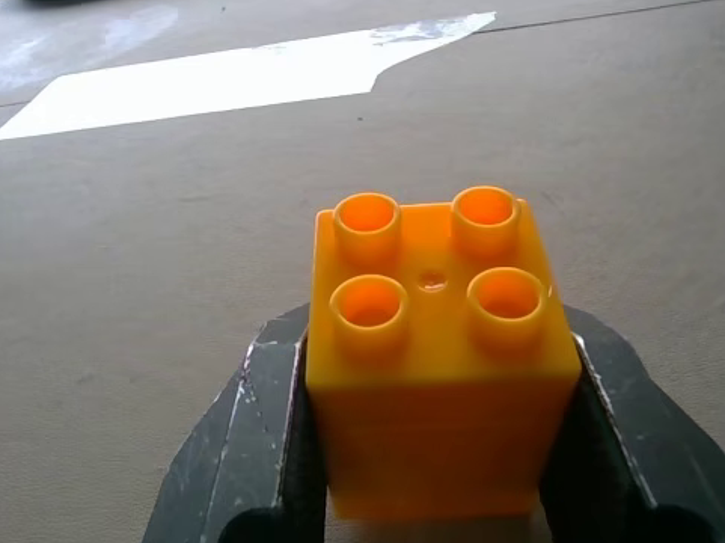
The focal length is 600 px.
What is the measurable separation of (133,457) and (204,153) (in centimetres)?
12.8

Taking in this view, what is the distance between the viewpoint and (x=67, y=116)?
27.5 cm

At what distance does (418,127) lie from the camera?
19.6cm

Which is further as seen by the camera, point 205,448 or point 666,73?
point 666,73

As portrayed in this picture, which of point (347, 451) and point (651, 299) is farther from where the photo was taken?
point (651, 299)

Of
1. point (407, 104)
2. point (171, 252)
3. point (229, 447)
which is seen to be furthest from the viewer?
point (407, 104)

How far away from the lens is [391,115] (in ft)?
0.68

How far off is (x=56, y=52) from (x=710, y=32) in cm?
33.6

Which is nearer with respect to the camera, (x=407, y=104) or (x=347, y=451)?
(x=347, y=451)

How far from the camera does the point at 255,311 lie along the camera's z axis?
14.0 centimetres

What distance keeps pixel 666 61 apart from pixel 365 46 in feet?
0.41

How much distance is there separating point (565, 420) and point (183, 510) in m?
0.05

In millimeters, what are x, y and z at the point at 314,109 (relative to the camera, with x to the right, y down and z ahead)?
(-18, -60, 224)

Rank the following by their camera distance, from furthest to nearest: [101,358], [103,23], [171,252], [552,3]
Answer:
1. [103,23]
2. [552,3]
3. [171,252]
4. [101,358]

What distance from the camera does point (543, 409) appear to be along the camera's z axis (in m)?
0.07

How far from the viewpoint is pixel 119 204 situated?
0.20 metres

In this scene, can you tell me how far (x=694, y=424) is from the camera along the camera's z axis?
0.06 metres

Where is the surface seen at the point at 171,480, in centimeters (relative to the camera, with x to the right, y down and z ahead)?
(-2.0, 2.2, 6.2)

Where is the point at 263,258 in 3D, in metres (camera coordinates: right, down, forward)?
(-0.026, -0.003, 0.156)

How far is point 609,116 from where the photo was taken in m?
0.18

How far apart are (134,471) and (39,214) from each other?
0.13 m

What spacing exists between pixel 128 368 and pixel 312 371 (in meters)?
0.08

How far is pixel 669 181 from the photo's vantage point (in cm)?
14.7
